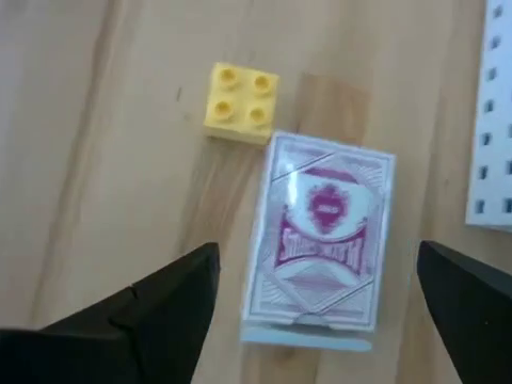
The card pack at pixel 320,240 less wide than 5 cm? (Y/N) N.
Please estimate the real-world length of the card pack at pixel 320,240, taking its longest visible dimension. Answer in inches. Around 3.9 in long.
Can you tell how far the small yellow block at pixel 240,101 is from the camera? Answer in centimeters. Maybe 16.3 cm.
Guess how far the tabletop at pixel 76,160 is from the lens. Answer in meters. Depth: 0.164 m.
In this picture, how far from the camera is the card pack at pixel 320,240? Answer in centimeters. It's about 16.6 cm away.
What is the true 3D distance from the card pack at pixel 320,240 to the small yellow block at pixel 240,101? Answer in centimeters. It comes to 7.6 cm.
